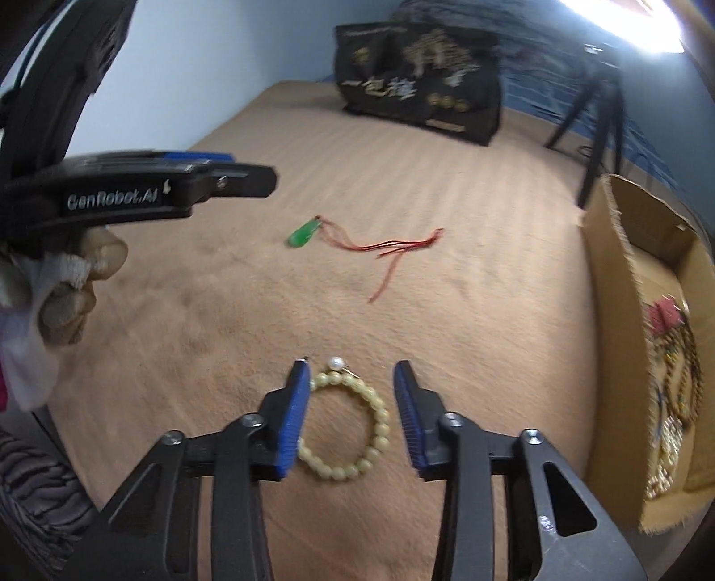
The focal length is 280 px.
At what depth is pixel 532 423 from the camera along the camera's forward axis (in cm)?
12.2

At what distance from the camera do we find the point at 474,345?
153 millimetres

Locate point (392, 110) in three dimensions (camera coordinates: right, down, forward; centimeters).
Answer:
(5.4, -25.3, 30.8)

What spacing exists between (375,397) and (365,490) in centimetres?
5.4

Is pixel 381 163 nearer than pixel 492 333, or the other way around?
pixel 492 333

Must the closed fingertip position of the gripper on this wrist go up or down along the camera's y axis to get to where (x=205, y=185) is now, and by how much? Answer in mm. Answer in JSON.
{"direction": "up", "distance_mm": 82}

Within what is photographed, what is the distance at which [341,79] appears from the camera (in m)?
0.31

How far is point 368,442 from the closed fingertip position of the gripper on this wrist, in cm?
4.4

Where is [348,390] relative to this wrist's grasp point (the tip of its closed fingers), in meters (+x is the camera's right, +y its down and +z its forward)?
(-0.003, 0.017, 0.022)

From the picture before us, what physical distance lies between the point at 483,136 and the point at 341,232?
0.22m

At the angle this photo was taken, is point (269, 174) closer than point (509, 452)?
No

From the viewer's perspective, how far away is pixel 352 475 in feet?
0.41

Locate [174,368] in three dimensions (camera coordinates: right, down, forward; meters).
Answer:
(-0.137, 0.055, 0.174)

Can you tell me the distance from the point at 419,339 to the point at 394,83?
326mm

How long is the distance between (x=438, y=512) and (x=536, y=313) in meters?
0.14

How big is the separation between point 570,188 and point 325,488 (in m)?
0.36

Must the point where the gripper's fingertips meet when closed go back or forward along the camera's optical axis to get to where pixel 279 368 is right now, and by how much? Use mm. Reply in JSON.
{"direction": "forward", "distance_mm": 35}

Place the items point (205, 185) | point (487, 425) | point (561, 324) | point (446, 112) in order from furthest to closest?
point (446, 112)
point (561, 324)
point (487, 425)
point (205, 185)

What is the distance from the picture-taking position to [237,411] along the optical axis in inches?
6.01

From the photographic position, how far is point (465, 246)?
0.19 m

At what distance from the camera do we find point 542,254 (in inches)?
7.08

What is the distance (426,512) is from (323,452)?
0.221 ft

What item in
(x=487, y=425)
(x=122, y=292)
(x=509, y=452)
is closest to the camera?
(x=509, y=452)

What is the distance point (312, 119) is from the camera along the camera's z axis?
0.35m

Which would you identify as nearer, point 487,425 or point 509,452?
point 509,452

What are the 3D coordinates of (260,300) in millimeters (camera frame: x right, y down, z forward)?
(-66, 3, 192)

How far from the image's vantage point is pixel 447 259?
0.19m
